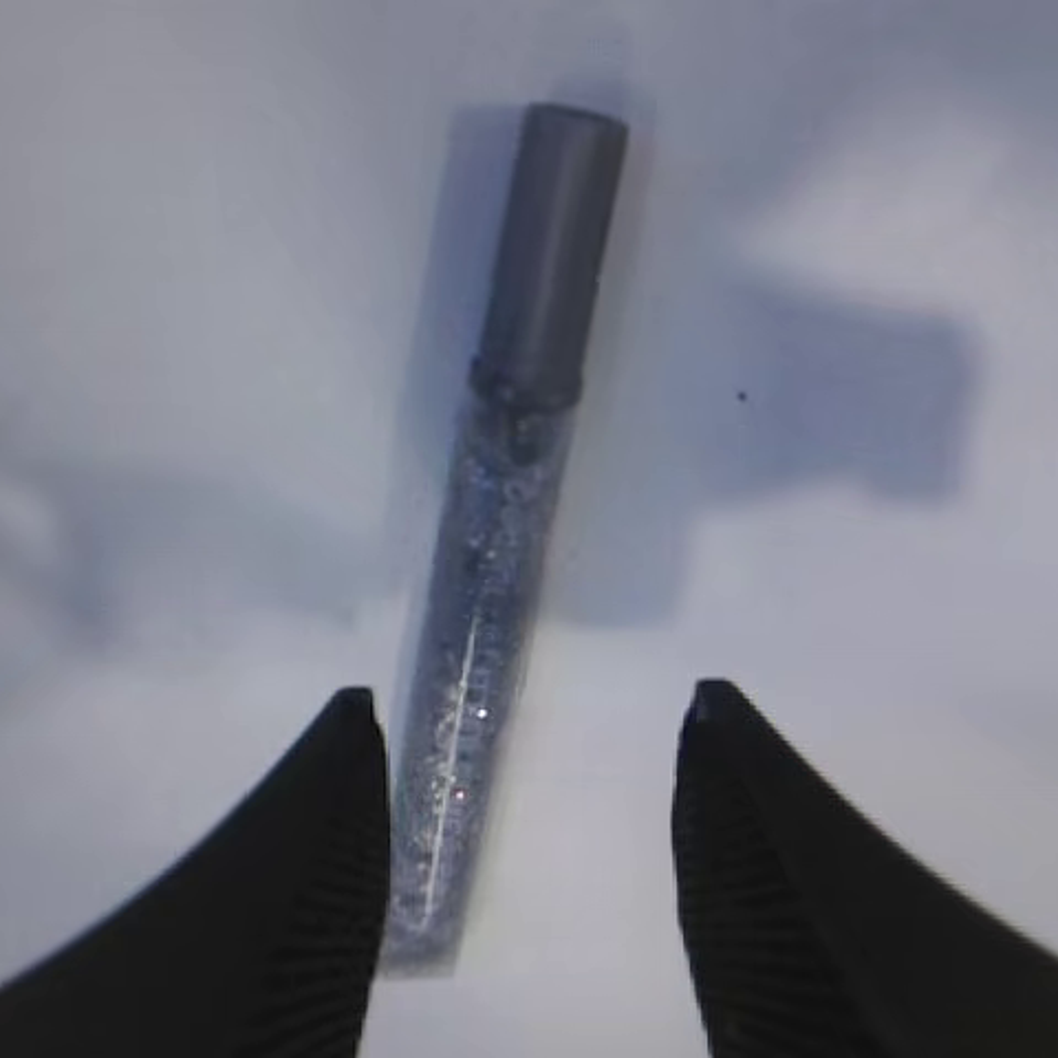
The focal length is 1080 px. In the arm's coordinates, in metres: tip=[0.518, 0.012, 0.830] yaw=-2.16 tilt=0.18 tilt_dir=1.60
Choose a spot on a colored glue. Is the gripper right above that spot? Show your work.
Colored glue: at (497, 585)
Where the gripper would land: (552, 559)
Offset right in the picture: about -0.007 m
Offset up in the picture: about -0.004 m
Picture right, in the arm's axes = (cos(yaw), sin(yaw)) = (cos(-2.16), sin(-2.16)) = (-0.556, -0.831)
Picture up, in the arm's axes = (-sin(yaw), cos(yaw)) = (0.831, -0.556)
Move = offset right * picture right + offset up * picture up = -0.007 * (-0.556, -0.831) + (-0.004) * (0.831, -0.556) = (0.001, 0.008) m
New position = tip + move = (0.518, 0.012) + (0.001, 0.008) = (0.519, 0.020) m
Distance to move = sqrt(0.001^2 + 0.008^2) = 0.008 m
Lined up (within 0.02 m)? 0.008 < 0.02, so yes
